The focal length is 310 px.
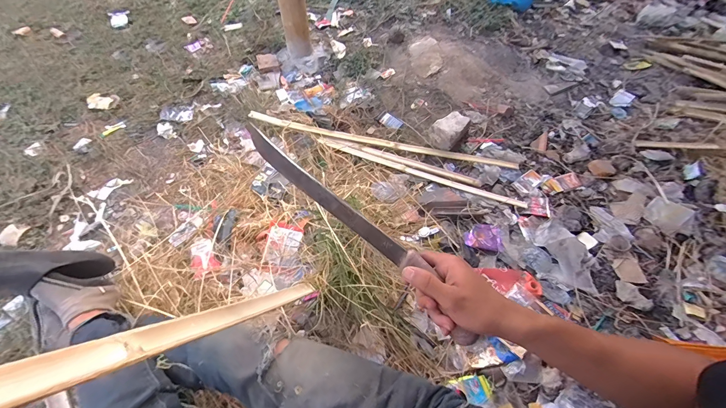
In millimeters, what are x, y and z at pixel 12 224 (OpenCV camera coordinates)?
(-1054, 61, 945)

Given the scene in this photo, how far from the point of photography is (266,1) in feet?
5.354

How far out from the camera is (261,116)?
120.4 centimetres

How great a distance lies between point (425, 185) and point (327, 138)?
0.396m

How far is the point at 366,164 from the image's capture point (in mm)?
1145

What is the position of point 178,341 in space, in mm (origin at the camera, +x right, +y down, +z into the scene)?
(-189, 141, 322)

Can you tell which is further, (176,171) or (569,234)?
(176,171)

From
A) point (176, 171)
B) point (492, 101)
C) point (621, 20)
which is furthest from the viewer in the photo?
point (621, 20)

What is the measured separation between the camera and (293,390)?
528mm

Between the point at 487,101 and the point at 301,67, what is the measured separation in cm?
82.8

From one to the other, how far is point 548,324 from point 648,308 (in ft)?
2.635

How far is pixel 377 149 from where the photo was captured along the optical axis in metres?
1.174

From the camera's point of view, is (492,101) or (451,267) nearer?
(451,267)

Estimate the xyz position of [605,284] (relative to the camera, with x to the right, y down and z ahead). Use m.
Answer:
(0.715, 0.237, 0.925)

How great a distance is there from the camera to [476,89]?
1.336 meters

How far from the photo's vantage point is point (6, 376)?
198 mm

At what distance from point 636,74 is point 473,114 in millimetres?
734

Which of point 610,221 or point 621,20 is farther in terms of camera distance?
point 621,20

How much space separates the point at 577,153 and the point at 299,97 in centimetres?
110.6

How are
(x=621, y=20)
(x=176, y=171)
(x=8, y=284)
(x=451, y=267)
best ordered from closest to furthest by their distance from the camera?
(x=451, y=267) → (x=8, y=284) → (x=176, y=171) → (x=621, y=20)

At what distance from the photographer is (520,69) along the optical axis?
140.5 centimetres

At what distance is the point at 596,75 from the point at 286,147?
133.3cm

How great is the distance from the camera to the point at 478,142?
1.229 m
